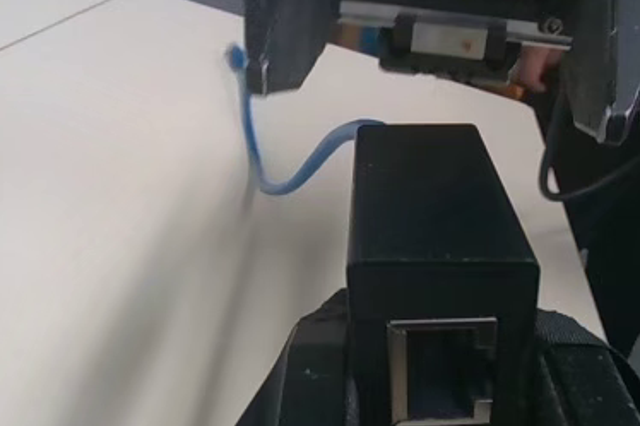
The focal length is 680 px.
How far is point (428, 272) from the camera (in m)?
0.072
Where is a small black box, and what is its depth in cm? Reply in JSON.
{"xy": [444, 271], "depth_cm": 7.2}
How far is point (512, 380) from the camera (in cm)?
7.5
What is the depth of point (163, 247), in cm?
30.1
